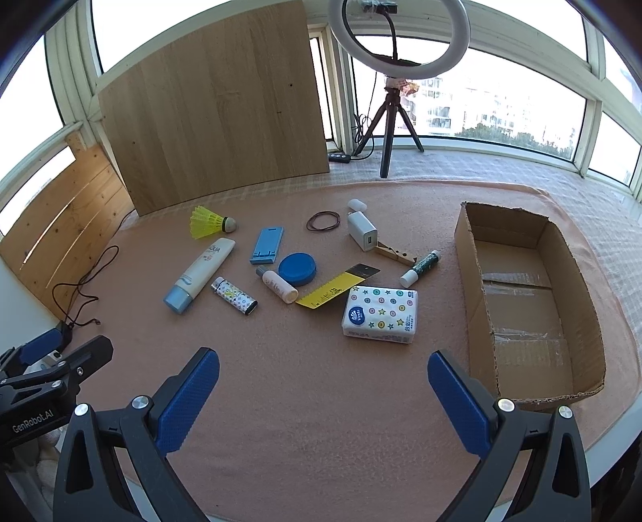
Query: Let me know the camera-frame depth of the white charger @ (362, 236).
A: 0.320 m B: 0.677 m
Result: A: 0.320 m
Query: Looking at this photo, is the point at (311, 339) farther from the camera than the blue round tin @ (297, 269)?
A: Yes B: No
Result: B: No
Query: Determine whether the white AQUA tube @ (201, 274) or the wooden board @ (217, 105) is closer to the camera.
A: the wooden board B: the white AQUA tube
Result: B: the white AQUA tube
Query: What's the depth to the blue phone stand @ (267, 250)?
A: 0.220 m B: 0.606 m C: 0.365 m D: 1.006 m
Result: C: 0.365 m
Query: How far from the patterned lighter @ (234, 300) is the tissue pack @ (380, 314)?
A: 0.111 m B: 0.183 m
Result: B: 0.183 m
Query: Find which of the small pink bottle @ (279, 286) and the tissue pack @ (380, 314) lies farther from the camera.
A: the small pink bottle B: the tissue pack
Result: A: the small pink bottle
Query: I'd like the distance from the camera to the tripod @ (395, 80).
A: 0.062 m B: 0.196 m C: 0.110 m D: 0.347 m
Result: D: 0.347 m
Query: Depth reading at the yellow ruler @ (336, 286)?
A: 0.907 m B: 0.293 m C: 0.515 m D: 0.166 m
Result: B: 0.293 m
